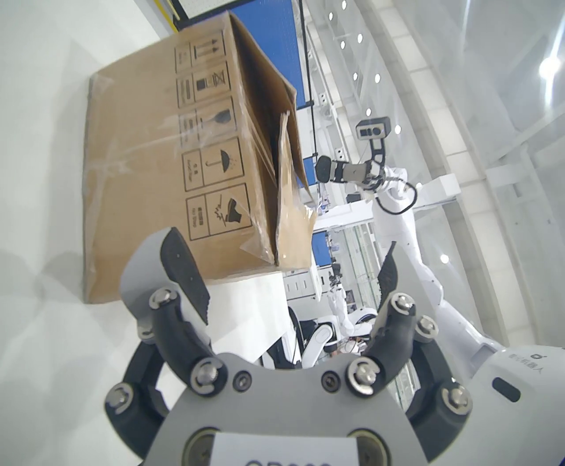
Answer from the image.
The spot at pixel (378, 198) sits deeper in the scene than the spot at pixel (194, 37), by 14 inches.
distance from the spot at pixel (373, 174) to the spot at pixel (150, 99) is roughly 16 inches
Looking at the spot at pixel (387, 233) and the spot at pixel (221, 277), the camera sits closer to the spot at pixel (221, 277).
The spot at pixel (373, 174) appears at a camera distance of 18 inches.
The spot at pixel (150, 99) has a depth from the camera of 7 inches.
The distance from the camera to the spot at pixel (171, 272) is 3 inches.
